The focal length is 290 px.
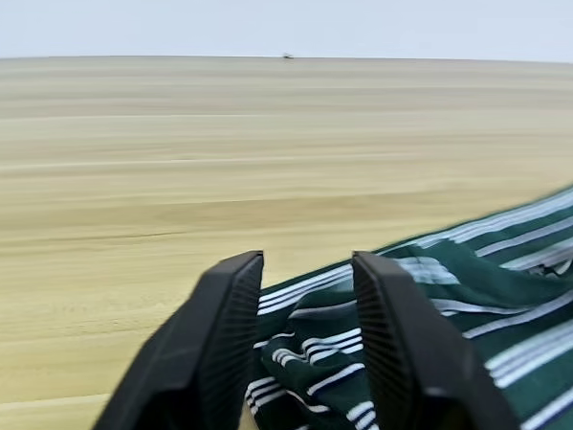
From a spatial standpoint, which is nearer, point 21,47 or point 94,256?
point 94,256

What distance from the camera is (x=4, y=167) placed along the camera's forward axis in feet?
0.901

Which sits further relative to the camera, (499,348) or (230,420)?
(499,348)

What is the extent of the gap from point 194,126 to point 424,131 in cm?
28.0

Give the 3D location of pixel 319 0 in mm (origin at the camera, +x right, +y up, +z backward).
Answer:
(58, 364, -509)

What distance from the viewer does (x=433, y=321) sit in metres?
0.060

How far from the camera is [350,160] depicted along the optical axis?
0.978 ft

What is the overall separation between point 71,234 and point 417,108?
0.442 meters

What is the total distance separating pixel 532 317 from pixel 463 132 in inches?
10.91

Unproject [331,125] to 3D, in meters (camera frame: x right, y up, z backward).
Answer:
(0.057, 0.112, -0.368)

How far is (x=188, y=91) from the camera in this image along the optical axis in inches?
18.06

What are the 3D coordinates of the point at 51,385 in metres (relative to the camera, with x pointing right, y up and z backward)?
(-0.102, -0.074, -0.126)

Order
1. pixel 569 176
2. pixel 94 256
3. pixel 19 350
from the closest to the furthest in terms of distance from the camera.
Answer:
pixel 19 350, pixel 94 256, pixel 569 176

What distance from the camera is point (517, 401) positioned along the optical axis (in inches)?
4.94

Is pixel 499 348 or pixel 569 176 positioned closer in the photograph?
pixel 499 348

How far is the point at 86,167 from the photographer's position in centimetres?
27.6

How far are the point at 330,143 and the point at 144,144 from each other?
0.198m

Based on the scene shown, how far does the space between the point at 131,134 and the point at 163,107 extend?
8.8 centimetres

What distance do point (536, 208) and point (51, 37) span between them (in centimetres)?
72.4

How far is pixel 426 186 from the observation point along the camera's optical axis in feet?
0.859

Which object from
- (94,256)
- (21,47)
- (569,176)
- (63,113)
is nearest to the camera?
(94,256)

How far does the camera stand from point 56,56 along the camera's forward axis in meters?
0.532

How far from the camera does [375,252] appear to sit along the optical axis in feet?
0.622
